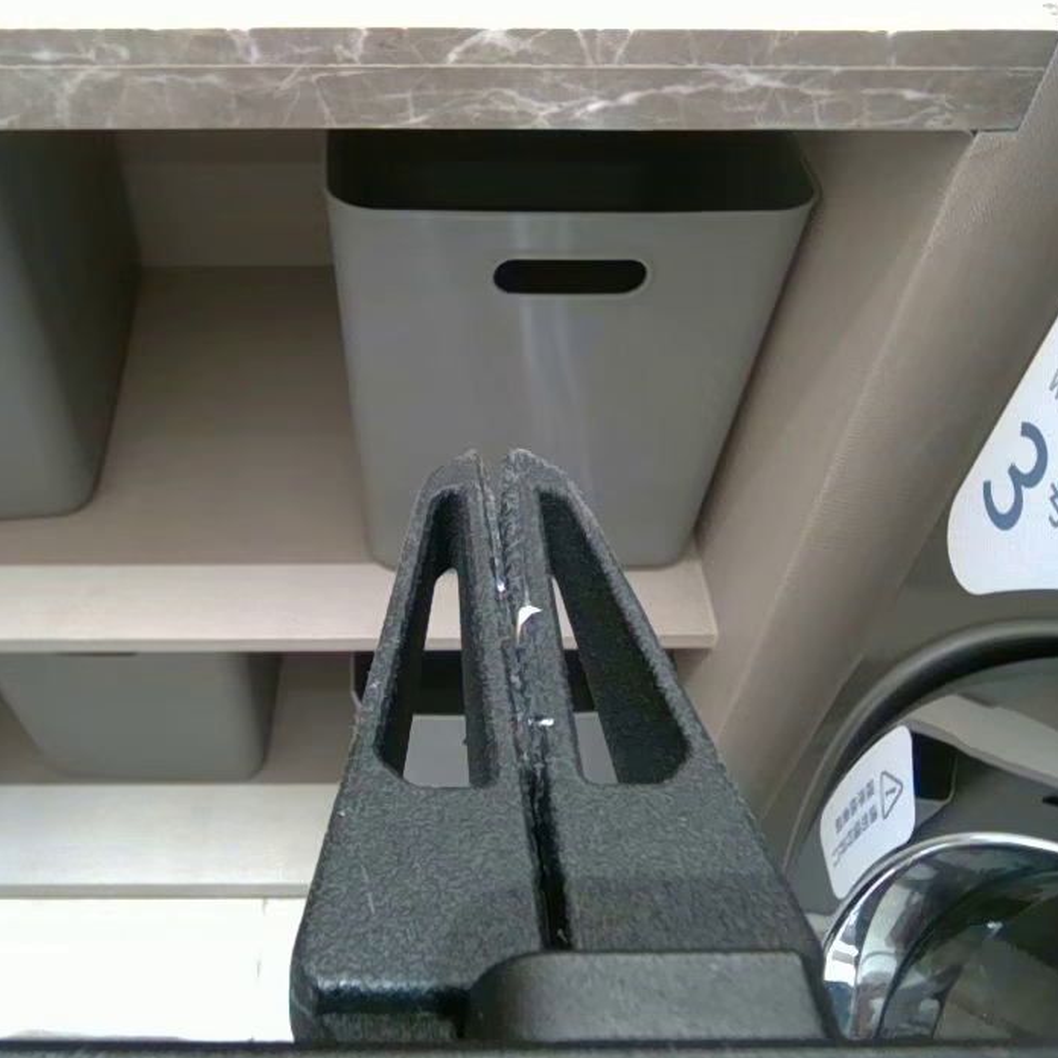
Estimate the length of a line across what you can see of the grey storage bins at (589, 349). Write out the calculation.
Physical size ≈ 23.3 cm
Edge pixels: (346, 349), (760, 349)
Apparent size = 760 − 346 = 414 px
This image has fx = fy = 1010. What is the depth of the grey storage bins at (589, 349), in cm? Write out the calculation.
Distance = focal length × physical size ÷ apparent size = 1010 × 23.3 ÷ 414 = 56.8 cm
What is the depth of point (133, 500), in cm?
77.3
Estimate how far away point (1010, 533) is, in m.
0.357
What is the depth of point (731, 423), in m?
0.620
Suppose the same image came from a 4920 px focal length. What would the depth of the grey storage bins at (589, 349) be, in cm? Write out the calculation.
Distance = focal length × physical size ÷ apparent size = 4920 × 23.3 ÷ 414 = 276.9 cm
